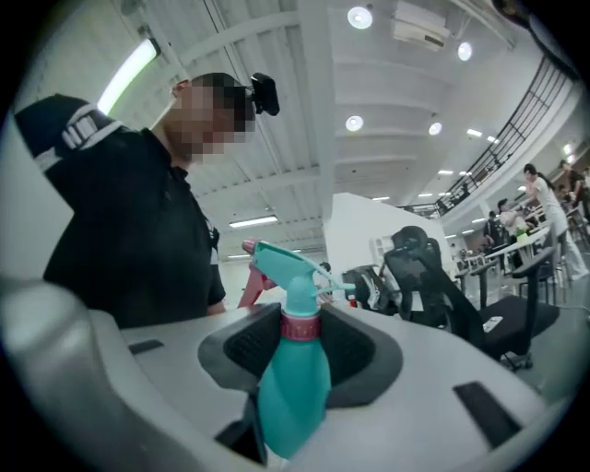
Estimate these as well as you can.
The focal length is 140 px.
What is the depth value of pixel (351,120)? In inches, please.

Pixel (351,120) sits about 126.8 in away.

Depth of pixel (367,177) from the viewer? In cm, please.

Around 573.2 cm.

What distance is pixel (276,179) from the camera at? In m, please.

About 2.204 m from the camera.

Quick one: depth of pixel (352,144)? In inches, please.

Somewhere near 172.6 in.

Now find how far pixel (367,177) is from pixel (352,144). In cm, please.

Roughly 189.6 cm.

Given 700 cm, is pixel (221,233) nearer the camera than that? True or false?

true

